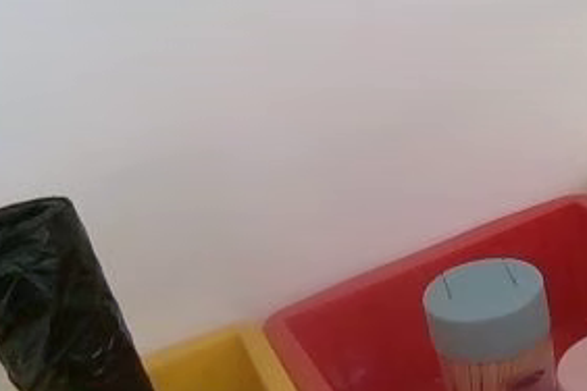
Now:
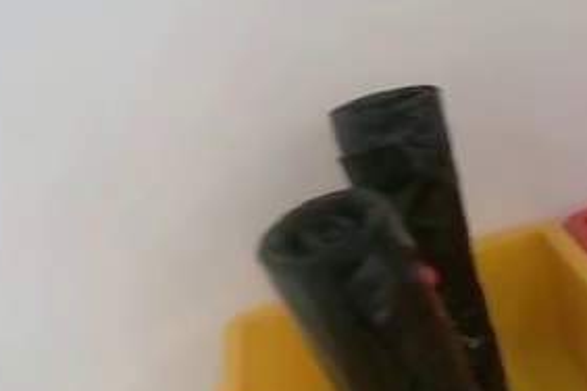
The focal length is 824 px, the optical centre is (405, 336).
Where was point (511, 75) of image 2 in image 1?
[188, 170]
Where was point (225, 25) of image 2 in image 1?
out of view
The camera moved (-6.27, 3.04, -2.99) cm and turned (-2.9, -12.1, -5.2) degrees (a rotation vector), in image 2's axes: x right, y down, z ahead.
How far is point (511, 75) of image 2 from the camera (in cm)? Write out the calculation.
In image 1: (188, 170)
Lens distortion: small
Without the rotation = (188, 170) rotated by (2.9, 12.1, 5.2) degrees = (382, 121)
Disparity in x = 382 - 511 = -129 px
Pixels from centre = 382 - 405 = -23 px
Depth = (focal length · move right - pixels from centre · move ahead) / disparity = (824 · (-6.27) - (-23) · (-2.99)) / (-129) = (-5166.48 - 68.77) / (-129) = -5235.25 / (-129) = 40.6 cm
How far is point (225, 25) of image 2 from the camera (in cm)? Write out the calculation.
In image 1: out of view, so can't triangulate
Depth by eye ≈ 36.8 cm
